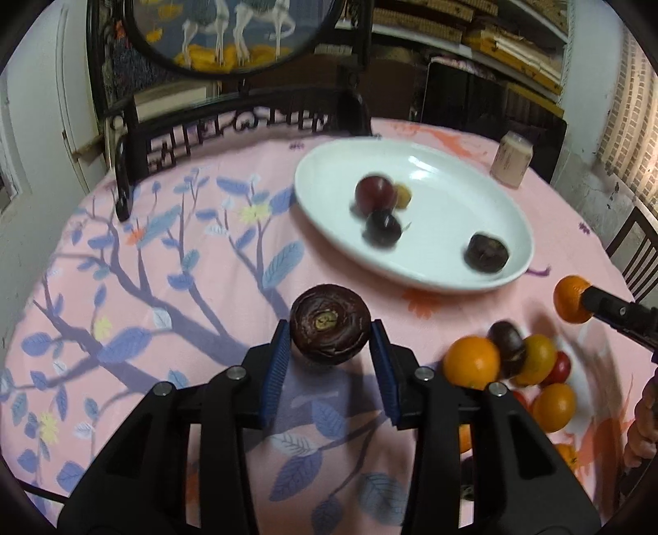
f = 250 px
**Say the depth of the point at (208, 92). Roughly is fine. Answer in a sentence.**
It's roughly 78 centimetres from the lens.

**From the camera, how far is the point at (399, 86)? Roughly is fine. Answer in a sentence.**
The camera is 86 centimetres from the point at (399, 86).

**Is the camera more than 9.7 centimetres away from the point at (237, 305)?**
Yep.

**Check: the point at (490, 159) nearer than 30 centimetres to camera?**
Nope.

